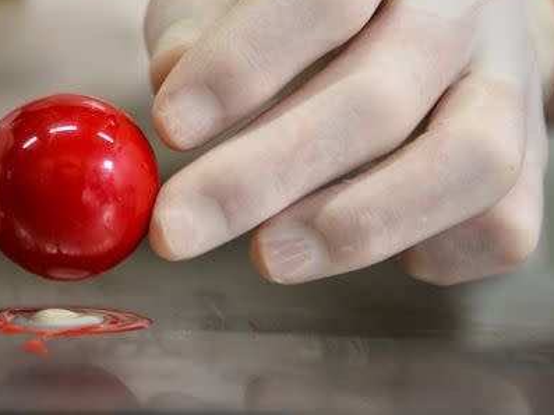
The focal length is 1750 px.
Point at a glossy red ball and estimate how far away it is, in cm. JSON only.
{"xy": [67, 186], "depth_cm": 39.0}
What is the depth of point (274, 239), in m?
0.412
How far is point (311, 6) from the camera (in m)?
0.414
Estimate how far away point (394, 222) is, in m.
0.415
